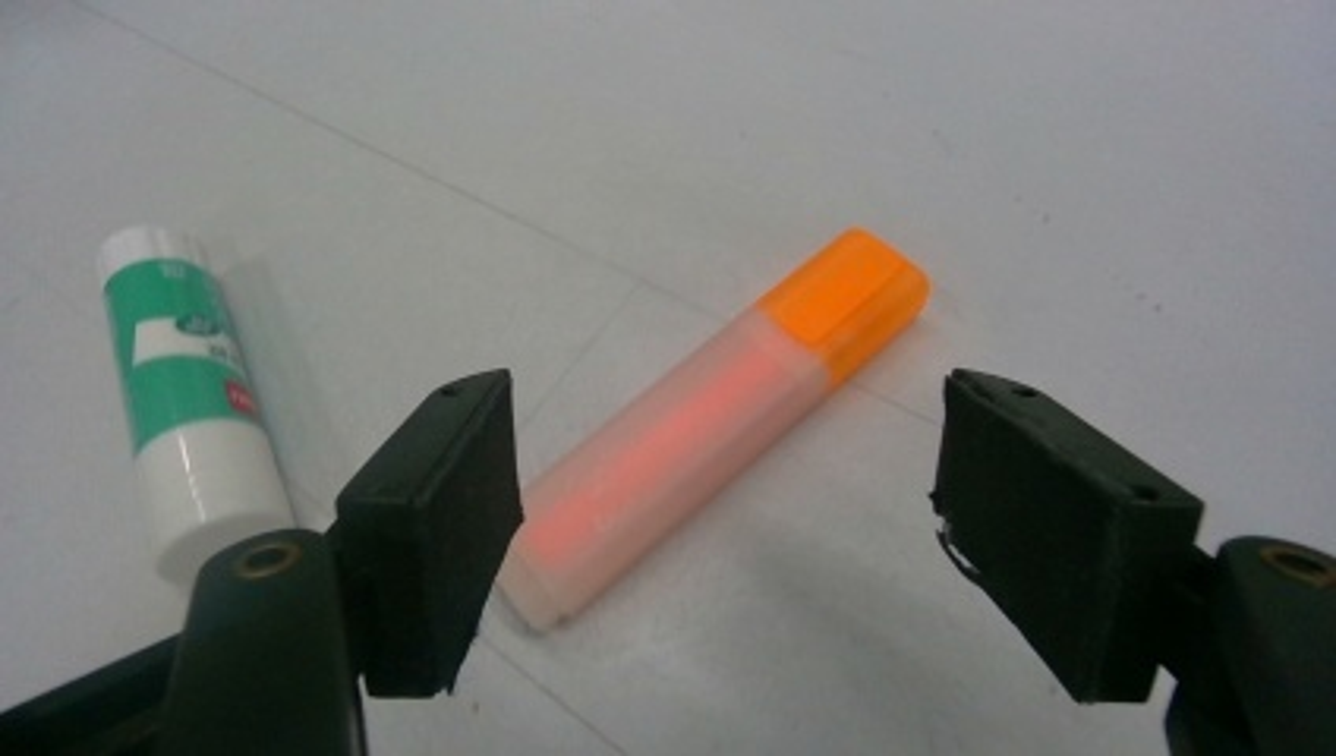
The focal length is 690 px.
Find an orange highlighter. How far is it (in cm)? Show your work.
Location: (716, 417)
Opposite edges: (504, 593), (897, 252)
Size in pixels = sqrt((897 - 504)**2 + (593 - 252)**2) = 520 px
Physical size ~ 11.3 cm
Distance = focal length * physical size / size in pixels = 690 * 11.3 / 520 = 15.0 cm
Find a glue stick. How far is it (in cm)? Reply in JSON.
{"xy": [181, 392], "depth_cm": 15.0}
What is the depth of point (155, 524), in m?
0.135
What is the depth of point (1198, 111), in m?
0.193
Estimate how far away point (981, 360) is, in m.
0.162
